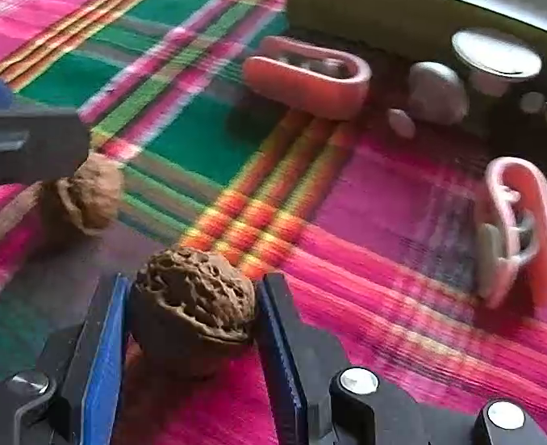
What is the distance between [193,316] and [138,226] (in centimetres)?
5.7

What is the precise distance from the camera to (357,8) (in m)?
0.202

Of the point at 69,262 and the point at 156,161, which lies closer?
the point at 69,262

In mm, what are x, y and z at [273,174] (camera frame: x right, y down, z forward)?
(0, -16, 168)

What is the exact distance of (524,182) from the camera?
147 mm

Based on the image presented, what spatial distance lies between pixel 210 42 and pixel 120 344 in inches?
6.32

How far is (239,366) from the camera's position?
0.126 meters

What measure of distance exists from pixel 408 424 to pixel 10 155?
9.5 cm

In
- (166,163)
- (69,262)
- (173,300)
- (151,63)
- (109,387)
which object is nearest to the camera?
(109,387)

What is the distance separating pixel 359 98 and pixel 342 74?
14 millimetres

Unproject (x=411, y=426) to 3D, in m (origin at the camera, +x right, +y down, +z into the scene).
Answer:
(0.022, 0.032, 0.071)

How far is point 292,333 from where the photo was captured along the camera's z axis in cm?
9.5

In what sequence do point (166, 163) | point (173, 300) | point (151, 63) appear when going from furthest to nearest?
point (151, 63) > point (166, 163) > point (173, 300)

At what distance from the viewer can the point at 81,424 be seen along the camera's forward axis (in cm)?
6.8

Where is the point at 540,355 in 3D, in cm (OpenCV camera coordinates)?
(7.9, 4.0, 12.7)

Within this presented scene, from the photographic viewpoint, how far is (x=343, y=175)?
6.62 inches

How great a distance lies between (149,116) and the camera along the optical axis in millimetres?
185

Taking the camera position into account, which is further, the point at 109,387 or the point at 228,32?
the point at 228,32

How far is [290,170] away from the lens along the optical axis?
0.556ft

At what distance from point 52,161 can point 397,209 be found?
0.349 feet

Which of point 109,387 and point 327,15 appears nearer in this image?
point 109,387

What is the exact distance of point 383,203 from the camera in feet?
0.528

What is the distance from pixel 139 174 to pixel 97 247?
0.033 meters
